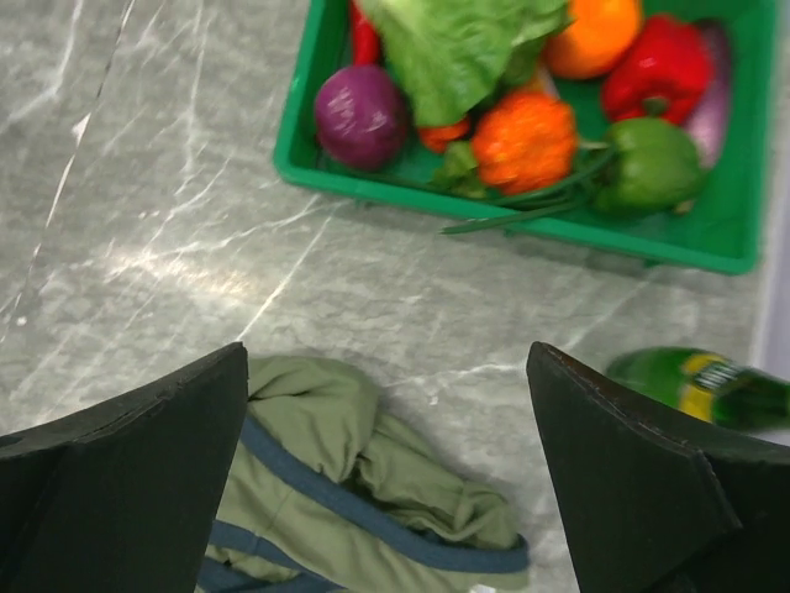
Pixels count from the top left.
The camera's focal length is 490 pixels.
As a diptych made by cutting this image in two, which panel omits the green bottle @ [691, 387], left or right?
Answer:
Left
To drag the green crate @ [519, 227] toward the centre of the photo, which way should it be pulled, right or left?
Answer:
Left
